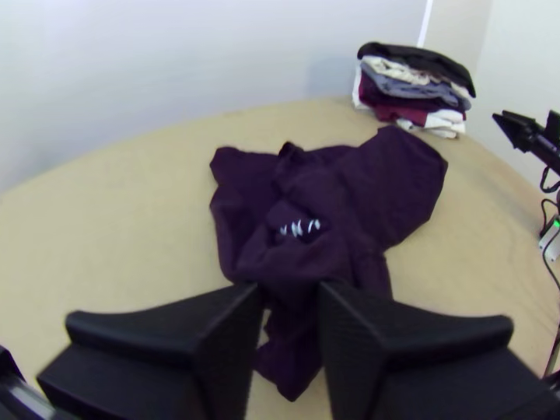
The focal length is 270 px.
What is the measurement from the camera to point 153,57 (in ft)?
1.536

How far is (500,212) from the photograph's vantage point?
1.308ft

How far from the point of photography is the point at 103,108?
465 mm

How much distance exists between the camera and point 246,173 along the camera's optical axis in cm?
38.6

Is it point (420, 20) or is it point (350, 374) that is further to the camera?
point (420, 20)

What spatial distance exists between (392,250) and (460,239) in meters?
0.132

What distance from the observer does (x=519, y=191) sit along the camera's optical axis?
0.471m

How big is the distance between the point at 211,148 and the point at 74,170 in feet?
0.923

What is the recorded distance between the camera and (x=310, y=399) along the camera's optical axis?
188mm

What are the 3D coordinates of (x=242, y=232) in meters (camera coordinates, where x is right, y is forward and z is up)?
(-0.042, 0.300, -0.026)

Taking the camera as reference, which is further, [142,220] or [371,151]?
[371,151]

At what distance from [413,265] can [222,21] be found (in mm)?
619

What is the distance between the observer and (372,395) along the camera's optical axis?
0.045m

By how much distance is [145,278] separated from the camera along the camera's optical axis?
0.263 meters

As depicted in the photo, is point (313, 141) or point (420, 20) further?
point (420, 20)

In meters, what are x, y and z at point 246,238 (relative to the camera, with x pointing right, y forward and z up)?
(-0.037, 0.294, -0.031)

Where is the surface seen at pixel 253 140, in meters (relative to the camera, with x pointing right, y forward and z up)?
(-0.051, 0.491, 0.131)

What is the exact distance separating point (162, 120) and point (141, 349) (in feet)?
2.095

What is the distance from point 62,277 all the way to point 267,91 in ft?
2.129

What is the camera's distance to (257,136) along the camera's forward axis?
505 millimetres

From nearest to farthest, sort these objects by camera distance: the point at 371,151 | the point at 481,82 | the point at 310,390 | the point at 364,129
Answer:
the point at 310,390, the point at 371,151, the point at 364,129, the point at 481,82

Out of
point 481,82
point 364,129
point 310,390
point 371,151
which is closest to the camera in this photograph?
point 310,390

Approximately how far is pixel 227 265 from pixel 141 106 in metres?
0.466
